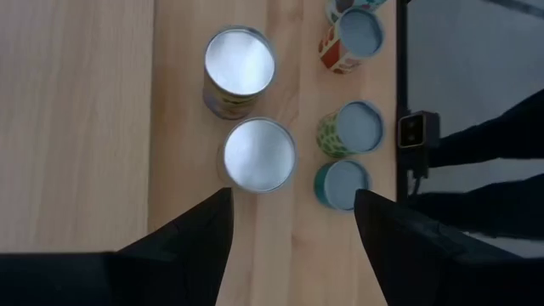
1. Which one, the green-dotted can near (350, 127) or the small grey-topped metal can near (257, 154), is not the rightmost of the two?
the small grey-topped metal can
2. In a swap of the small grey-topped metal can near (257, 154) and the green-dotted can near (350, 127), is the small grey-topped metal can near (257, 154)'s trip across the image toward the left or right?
right
